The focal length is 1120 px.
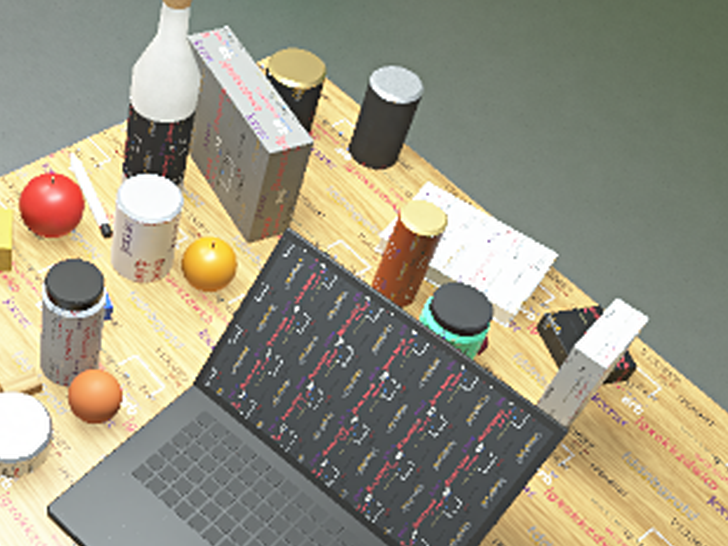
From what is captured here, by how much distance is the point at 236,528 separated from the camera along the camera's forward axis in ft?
3.566

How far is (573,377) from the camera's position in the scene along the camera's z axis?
1157 mm

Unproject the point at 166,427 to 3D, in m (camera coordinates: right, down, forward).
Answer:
(-0.202, 0.160, 1.142)

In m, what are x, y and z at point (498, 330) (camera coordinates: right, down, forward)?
(0.151, 0.068, 1.356)

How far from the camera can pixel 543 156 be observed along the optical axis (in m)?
2.565

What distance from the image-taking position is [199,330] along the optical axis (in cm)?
124.9

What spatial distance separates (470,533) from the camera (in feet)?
3.574

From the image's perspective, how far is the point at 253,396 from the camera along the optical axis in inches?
45.67

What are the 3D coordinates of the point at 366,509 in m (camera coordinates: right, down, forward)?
(0.002, 0.235, 1.125)

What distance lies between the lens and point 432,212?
1262 mm

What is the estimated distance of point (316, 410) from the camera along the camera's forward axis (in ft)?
3.726

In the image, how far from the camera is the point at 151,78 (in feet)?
3.945
